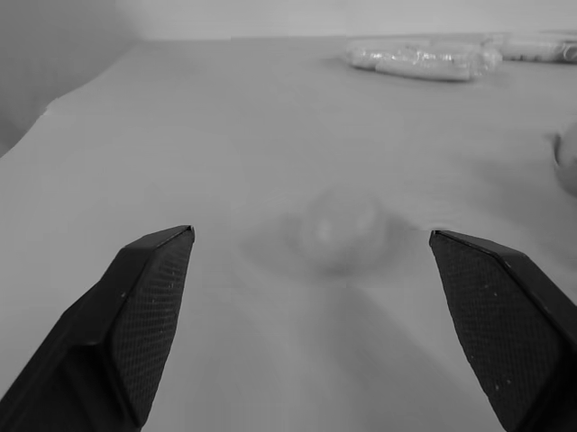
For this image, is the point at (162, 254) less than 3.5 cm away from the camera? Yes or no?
No

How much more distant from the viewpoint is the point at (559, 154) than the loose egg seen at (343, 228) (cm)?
7.2 cm

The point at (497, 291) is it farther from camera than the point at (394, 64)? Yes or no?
No

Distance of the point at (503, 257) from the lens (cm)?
7.3 cm

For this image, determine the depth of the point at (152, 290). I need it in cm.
7.2 cm

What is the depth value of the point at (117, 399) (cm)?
6.1 cm

